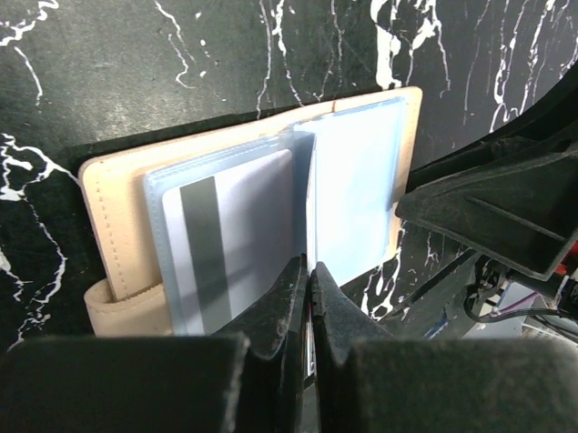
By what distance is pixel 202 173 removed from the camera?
12.8cm

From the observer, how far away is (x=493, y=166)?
0.587 ft

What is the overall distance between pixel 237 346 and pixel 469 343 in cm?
2.1

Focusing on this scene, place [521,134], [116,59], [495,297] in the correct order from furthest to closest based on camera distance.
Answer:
[495,297] → [521,134] → [116,59]

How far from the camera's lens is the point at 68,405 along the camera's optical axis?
0.031 meters

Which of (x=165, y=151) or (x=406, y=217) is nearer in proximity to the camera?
(x=165, y=151)

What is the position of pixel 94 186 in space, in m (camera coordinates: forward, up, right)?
(0.112, 0.008, -0.053)

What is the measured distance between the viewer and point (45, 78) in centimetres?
10.1

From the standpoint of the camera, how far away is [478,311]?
1.436ft

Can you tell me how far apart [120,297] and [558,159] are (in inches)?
7.06

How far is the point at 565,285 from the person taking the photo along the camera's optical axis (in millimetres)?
400

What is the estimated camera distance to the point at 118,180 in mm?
115

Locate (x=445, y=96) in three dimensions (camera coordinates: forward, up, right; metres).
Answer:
(0.227, 0.071, 0.093)

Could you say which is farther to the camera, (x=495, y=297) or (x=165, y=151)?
(x=495, y=297)

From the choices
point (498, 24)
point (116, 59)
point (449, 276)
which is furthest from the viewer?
point (449, 276)

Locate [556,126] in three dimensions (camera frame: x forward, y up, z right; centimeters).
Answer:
(18.8, 4.5, 13.4)

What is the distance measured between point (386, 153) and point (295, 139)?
6.0 cm

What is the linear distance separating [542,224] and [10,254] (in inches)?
8.27

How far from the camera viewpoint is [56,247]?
0.118 m

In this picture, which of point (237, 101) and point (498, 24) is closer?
point (237, 101)

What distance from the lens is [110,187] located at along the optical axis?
0.375ft

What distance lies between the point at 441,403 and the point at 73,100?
0.369 feet
